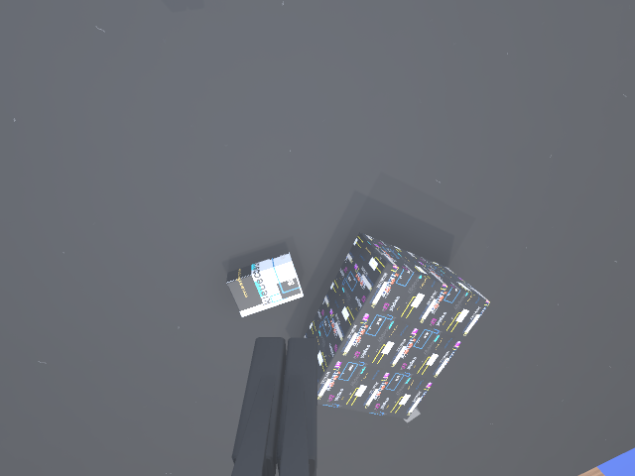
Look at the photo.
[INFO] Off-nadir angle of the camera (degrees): 25 deg
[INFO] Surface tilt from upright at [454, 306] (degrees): 90 deg
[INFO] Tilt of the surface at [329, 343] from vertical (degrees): 0 deg
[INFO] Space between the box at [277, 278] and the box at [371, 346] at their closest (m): 0.032 m
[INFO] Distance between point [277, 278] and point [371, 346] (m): 0.108 m
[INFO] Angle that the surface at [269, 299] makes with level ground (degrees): 0 deg
